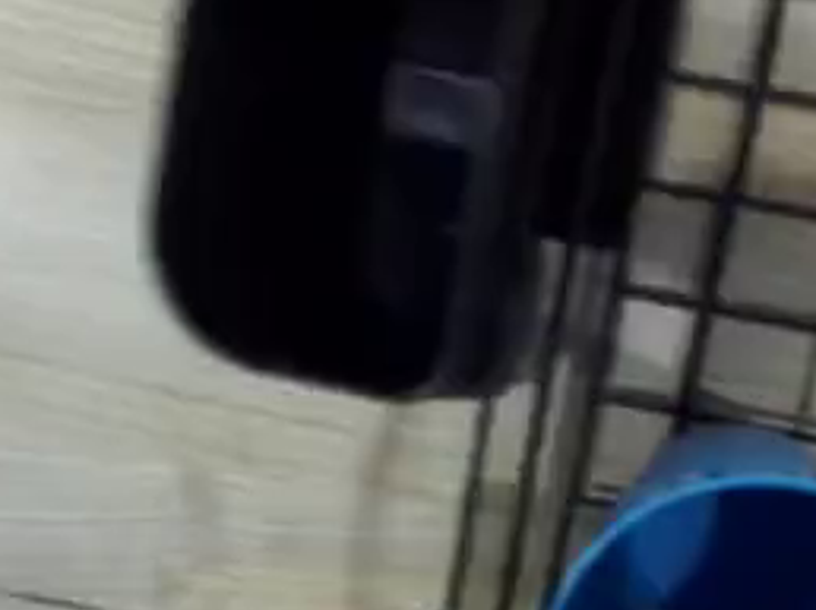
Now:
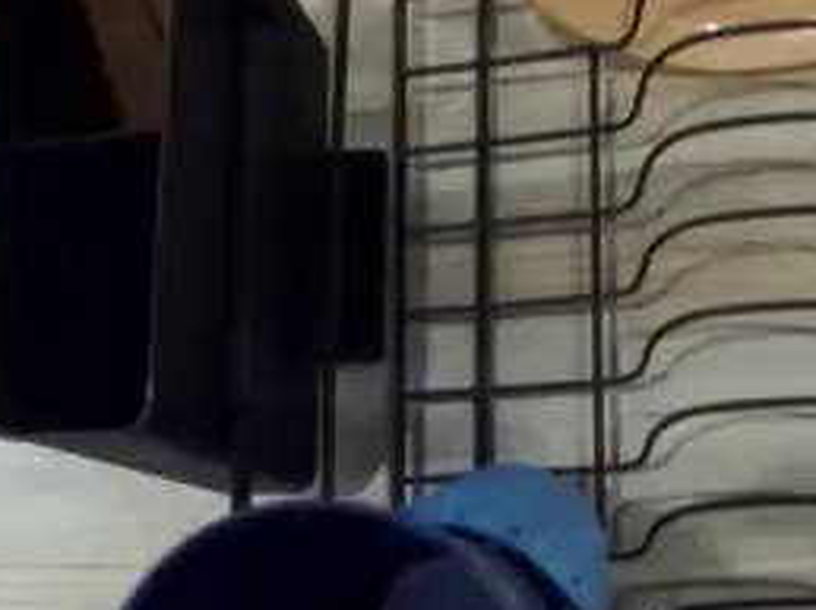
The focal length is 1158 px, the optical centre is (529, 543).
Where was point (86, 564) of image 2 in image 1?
[184, 387]
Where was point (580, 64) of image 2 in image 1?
out of view
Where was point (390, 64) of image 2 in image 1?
out of view
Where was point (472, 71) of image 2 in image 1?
out of view
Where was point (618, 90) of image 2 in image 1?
out of view
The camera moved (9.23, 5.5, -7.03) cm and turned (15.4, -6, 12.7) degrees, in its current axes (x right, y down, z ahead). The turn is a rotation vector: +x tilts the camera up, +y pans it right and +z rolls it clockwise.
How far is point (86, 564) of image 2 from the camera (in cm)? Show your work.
In image 1: (184, 387)
Lens distortion: small
Without the rotation = (184, 387) rotated by (-15.4, 6, -12.7) degrees = (319, 763)
Disparity in x = 319 - 86 = 233 px
Pixels from centre = 319 - 529 = -210 px
Depth = (focal length * move right - pixels from centre * move ahead) / disparity = (1158 * 9.23 - (-210) * (-7.03)) / 233 = (10688.34 - 1476.3) / 233 = 9212.04 / 233 = 39.5 cm
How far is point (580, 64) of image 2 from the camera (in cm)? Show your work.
In image 1: out of view, so can't triangulate
Depth by eye ~ 39.2 cm
